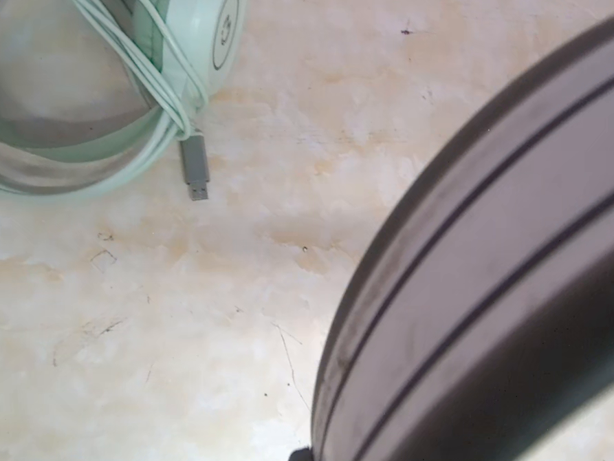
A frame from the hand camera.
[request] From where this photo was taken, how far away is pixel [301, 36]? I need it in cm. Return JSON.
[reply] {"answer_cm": 38.3}
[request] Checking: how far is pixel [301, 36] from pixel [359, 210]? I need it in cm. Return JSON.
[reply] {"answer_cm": 14.6}
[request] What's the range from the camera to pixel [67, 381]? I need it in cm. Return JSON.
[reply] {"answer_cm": 31.3}
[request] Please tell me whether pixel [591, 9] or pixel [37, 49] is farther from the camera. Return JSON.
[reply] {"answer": "pixel [591, 9]"}
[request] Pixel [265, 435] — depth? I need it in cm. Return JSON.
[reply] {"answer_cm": 33.5}
